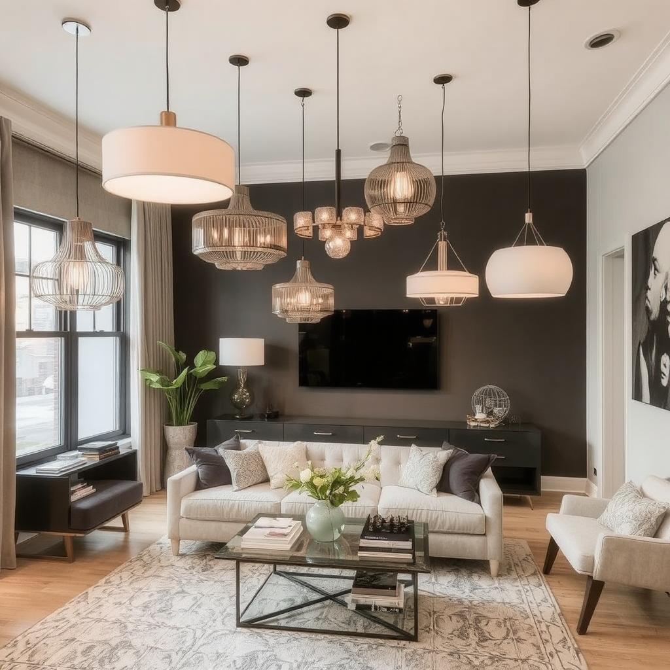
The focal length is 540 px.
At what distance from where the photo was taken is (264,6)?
9.44ft

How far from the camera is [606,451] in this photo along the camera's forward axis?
15.7ft

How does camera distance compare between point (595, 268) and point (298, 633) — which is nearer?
point (298, 633)

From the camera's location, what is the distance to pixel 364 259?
5.66m

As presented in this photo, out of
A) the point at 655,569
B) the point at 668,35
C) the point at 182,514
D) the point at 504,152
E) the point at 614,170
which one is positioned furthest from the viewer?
the point at 504,152

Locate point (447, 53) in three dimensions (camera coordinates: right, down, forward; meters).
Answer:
(0.70, -1.75, 3.38)

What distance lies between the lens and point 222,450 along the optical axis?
412 centimetres

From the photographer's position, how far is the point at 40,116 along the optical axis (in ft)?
13.4

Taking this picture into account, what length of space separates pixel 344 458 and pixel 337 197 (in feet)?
7.56

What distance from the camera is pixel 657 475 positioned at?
3486 millimetres

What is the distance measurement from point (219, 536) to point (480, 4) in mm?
3617

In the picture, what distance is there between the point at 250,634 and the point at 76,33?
343 cm

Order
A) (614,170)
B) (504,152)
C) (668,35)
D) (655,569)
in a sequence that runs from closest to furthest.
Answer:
(655,569), (668,35), (614,170), (504,152)

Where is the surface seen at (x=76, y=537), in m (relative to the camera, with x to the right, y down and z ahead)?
(-1.97, 1.54, 4.14)

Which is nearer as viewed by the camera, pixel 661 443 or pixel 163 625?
pixel 163 625

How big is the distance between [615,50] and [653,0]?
51cm

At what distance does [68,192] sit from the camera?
4477mm

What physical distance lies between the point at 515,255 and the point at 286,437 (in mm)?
3607

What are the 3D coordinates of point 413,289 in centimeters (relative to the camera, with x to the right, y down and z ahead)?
(41, -24, 284)

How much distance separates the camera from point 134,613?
3.00 metres

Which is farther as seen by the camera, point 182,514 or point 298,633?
point 182,514

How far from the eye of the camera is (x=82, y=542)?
410cm

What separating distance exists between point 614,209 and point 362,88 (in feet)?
7.55
